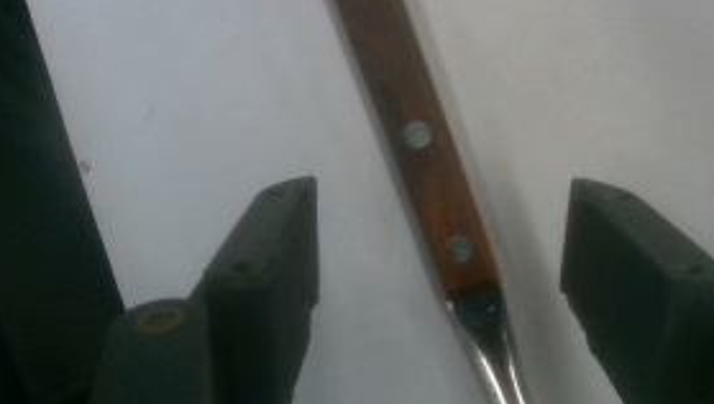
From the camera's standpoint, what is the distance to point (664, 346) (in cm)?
6.8

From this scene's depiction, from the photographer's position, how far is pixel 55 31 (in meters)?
0.15

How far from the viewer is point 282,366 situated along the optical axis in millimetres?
77

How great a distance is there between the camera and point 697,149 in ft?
0.41

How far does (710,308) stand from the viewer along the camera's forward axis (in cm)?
6.5

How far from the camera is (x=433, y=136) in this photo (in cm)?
12.4

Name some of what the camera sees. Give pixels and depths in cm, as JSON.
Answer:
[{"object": "table", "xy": [684, 29], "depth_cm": 12.5}, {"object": "fork", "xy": [415, 149], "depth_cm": 12.5}]

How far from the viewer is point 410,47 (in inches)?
4.94

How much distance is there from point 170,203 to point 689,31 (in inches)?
5.24

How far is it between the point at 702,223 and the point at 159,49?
139 mm

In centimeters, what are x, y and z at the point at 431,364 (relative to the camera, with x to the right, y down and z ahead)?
(1.8, 3.8, 13.2)

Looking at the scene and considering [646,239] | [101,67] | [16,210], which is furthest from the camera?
[16,210]

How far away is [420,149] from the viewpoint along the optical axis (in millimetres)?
124

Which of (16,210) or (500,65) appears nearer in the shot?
(500,65)

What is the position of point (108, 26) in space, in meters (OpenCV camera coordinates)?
(-0.064, -0.046, 0.147)

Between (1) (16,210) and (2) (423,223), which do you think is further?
(1) (16,210)
